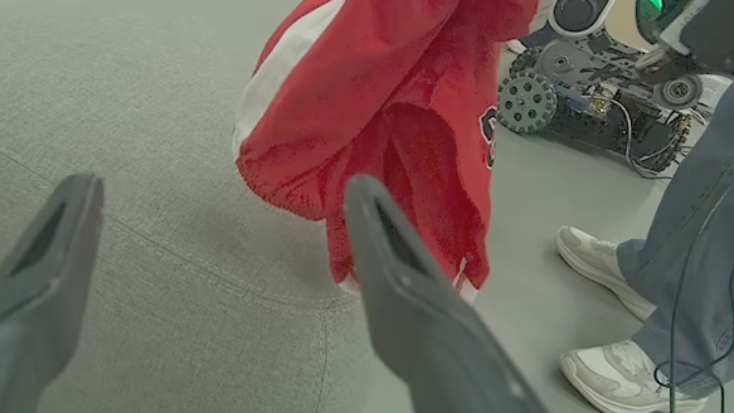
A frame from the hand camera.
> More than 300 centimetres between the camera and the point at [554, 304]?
no
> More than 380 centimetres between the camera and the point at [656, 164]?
no
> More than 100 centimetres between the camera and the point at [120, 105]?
no
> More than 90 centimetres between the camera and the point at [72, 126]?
no
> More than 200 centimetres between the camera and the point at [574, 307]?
no
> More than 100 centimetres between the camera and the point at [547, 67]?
yes
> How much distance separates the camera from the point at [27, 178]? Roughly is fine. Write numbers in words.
forty centimetres
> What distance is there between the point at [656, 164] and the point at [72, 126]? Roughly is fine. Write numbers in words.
two hundred forty-five centimetres
